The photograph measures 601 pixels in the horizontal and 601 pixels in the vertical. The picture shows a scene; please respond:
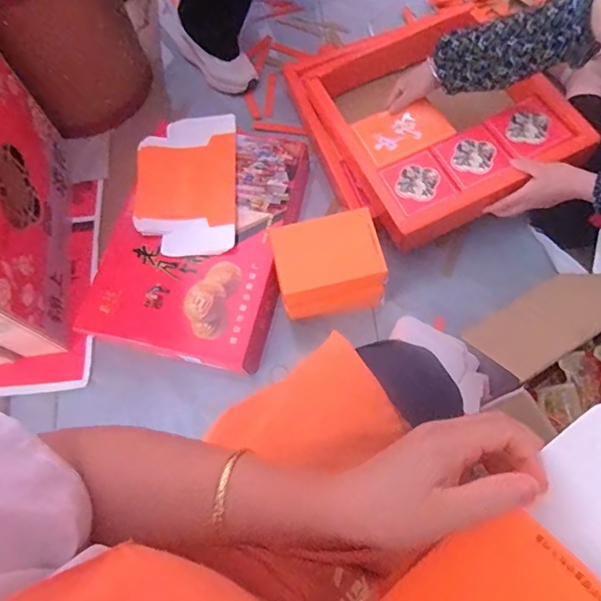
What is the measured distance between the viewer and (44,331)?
0.828m

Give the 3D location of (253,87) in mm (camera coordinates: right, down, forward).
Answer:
(-105, -476, 1094)

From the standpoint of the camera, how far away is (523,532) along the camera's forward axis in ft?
0.889

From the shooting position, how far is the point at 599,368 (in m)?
0.686

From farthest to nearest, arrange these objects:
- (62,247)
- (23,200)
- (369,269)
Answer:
(62,247), (23,200), (369,269)

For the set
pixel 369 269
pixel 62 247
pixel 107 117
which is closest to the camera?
pixel 369 269

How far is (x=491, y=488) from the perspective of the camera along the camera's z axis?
268 mm

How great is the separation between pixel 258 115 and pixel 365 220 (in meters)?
0.493

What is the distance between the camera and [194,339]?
825mm

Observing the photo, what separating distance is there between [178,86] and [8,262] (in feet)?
1.843

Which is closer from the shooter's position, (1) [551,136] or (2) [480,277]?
(1) [551,136]

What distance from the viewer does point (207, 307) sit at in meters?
0.836

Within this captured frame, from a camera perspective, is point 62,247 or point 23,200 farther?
point 62,247

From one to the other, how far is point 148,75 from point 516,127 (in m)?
0.768

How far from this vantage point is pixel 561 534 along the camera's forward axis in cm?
30.0

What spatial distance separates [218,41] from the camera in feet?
3.442

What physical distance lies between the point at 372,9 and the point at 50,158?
2.543 ft

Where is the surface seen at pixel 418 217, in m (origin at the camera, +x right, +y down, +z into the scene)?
(0.199, -0.138, 0.800)

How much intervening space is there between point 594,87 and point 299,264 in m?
0.714

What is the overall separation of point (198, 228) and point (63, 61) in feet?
1.346

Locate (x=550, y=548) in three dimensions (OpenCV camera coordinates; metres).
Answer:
(0.143, 0.142, 0.263)

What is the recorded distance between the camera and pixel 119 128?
108.7 cm

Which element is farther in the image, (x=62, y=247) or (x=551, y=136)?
(x=62, y=247)
